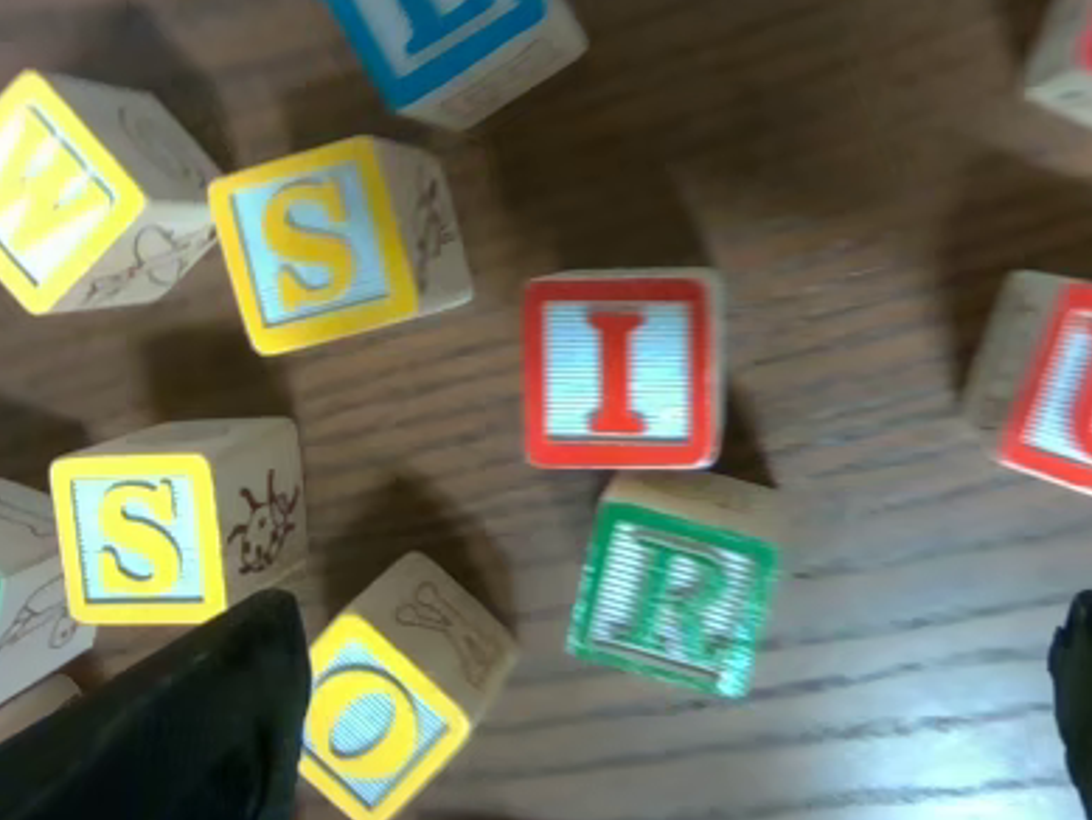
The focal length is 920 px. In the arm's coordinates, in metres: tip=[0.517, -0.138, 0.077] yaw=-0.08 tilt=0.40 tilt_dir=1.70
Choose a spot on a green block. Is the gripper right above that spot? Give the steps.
Green block: at (675, 591)
Spot straight below the gripper: (694, 517)
Offset right in the image ≈ -0.003 m
Offset up in the image ≈ -0.012 m
Image right, in the arm's axes = (cos(yaw), sin(yaw)) = (cos(-0.08), sin(-0.08)) = (0.997, -0.080)
Image up, in the arm's axes = (-sin(yaw), cos(yaw)) = (0.080, 0.997)
Move = offset right × image right + offset up × image up = -0.003 × (0.997, -0.080) + (-0.012) × (0.080, 0.997) = (-0.004, -0.012) m
Goal = tip + move = (0.517, -0.138) + (-0.004, -0.012) = (0.513, -0.150) m
Length of the move = √((-0.004)² + (-0.012)²) = 0.013 m
Lined up (within 0.02 m)? 0.013 < 0.02, so yes
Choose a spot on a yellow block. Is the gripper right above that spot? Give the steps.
Yellow block: at (307, 214)
Spot straight below the gripper: (694, 517)
Offset right in the image ≈ -0.063 m
Offset up in the image ≈ 0.047 m
Image right, in the arm's axes = (cos(yaw), sin(yaw)) = (cos(-0.08), sin(-0.08)) = (0.997, -0.080)
Image up, in the arm's axes = (-sin(yaw), cos(yaw)) = (0.080, 0.997)
Move = offset right × image right + offset up × image up = -0.063 × (0.997, -0.080) + 0.047 × (0.080, 0.997) = (-0.059, 0.052) m
Goal = tip + move = (0.517, -0.138) + (-0.059, 0.052) = (0.458, -0.086) m
Length of the move = √((-0.059)² + 0.052²) = 0.079 m
Lined up (within 0.02 m)? 0.079 ≥ 0.02, so no
